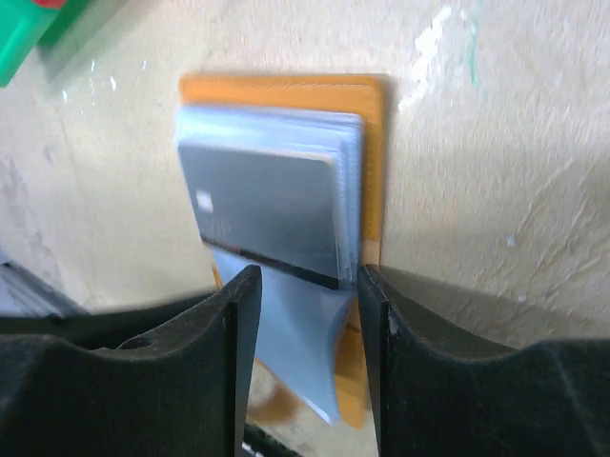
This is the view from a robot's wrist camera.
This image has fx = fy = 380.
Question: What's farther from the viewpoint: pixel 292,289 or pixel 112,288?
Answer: It would be pixel 112,288.

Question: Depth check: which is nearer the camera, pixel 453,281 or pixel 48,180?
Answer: Looks like pixel 453,281.

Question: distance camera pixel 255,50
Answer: Pixel 255,50 sits about 14.7 cm away.

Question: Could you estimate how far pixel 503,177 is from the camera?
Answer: Approximately 10.9 cm.

